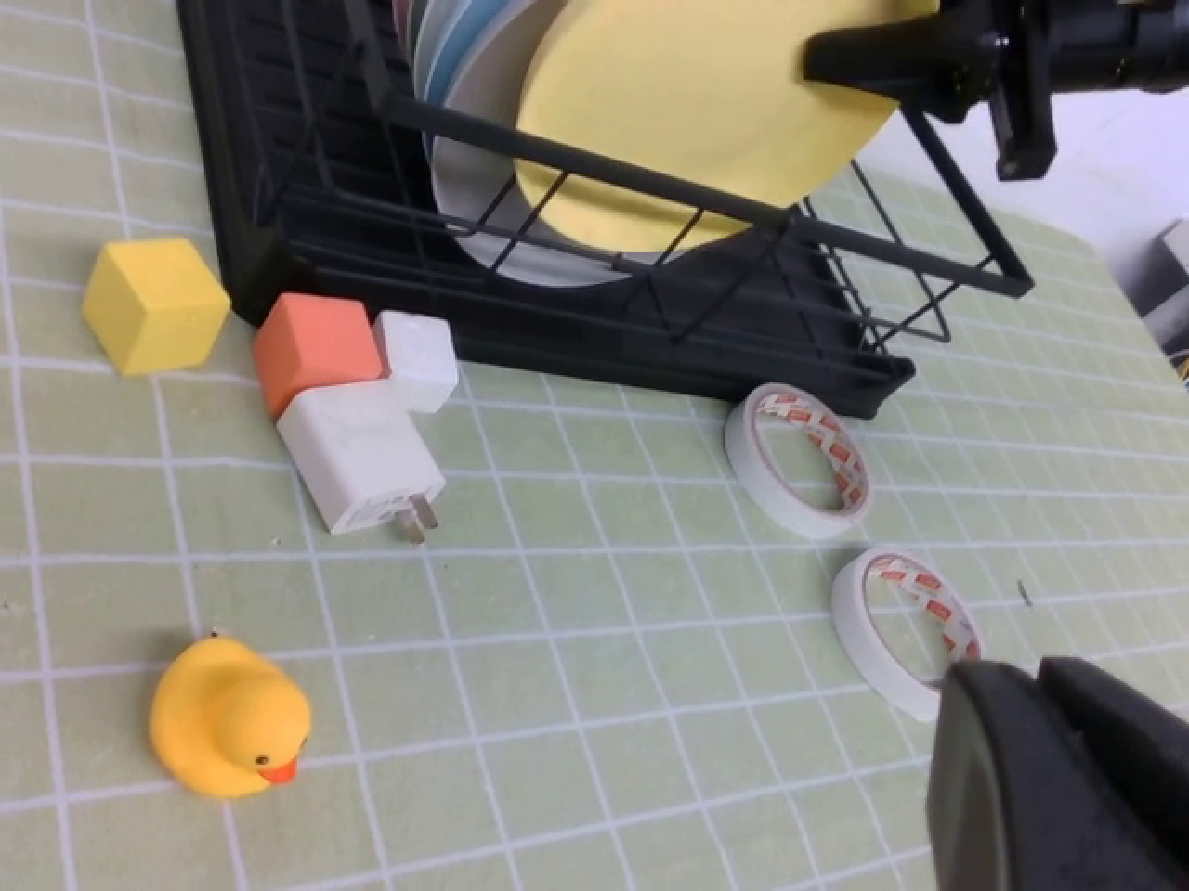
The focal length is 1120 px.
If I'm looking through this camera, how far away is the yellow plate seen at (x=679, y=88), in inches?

19 inches

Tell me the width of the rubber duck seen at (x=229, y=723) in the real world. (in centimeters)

5 centimeters

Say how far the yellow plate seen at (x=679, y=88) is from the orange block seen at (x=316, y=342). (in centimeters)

19 centimeters

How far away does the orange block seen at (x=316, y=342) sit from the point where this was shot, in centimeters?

43 centimeters

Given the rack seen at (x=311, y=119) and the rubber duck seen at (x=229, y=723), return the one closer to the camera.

the rubber duck

